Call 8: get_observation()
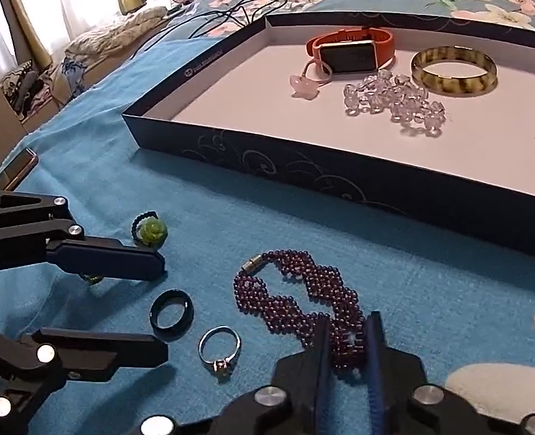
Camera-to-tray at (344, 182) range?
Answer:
6.3 inches
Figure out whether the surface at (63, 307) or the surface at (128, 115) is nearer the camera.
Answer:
the surface at (63, 307)
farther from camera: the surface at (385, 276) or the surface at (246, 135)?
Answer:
the surface at (246, 135)
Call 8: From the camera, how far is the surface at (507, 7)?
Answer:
16.7 inches
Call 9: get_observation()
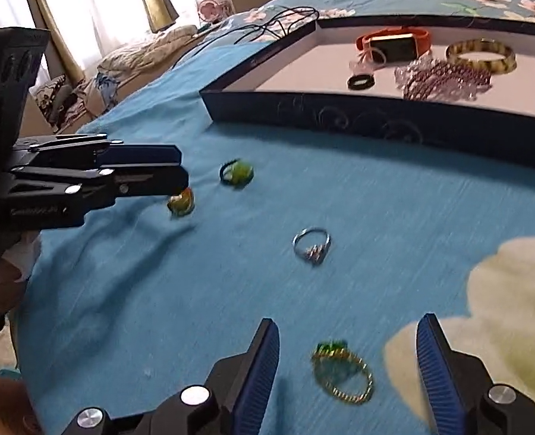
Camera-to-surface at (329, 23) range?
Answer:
14.9 inches
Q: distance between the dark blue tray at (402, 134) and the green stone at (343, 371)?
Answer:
5.6 inches
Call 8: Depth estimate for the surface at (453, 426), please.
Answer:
2.3 inches
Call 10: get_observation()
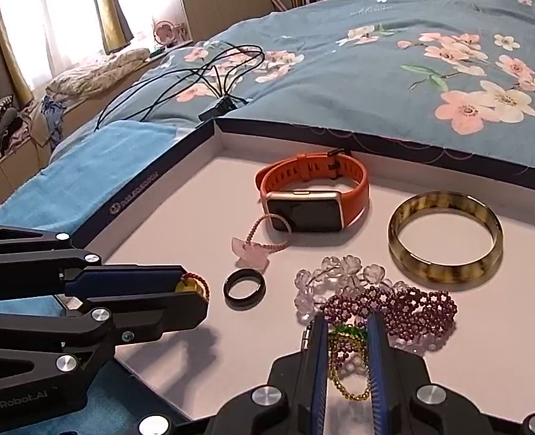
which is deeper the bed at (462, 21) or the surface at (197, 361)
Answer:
the bed at (462, 21)
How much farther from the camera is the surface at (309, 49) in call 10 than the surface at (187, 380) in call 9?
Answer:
27.4 inches
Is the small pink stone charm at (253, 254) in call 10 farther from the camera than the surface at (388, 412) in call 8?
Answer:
yes
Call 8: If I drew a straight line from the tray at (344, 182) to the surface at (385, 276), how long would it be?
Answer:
1.9 inches
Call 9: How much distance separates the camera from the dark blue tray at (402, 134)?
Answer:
7.9 inches
